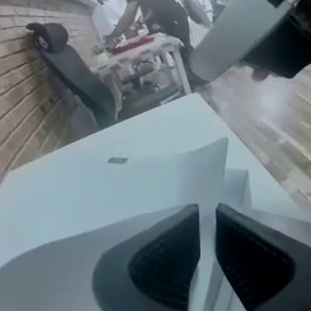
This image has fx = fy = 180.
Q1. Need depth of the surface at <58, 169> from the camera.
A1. 16.4 inches

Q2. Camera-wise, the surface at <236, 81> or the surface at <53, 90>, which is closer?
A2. the surface at <53, 90>

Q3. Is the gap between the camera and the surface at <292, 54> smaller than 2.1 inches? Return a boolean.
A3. false

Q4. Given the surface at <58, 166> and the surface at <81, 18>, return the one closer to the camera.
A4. the surface at <58, 166>

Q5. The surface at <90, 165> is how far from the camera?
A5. 14.9 inches

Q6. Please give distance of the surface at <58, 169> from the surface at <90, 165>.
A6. 3.8 inches

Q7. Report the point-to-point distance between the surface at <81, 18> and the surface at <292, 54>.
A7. 87.5 inches

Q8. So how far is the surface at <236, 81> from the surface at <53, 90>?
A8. 75.8 inches

